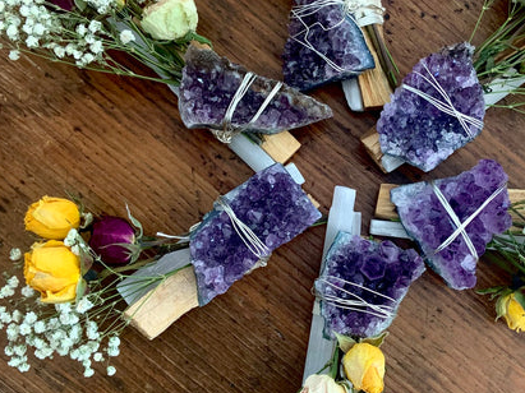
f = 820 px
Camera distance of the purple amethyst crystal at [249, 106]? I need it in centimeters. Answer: 37.4
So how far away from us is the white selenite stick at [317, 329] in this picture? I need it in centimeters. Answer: 38.6
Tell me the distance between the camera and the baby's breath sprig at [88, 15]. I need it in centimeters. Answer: 38.1
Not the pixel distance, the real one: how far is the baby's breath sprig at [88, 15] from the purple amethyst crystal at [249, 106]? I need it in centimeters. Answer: 8.7
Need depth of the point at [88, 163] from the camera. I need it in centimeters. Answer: 39.3
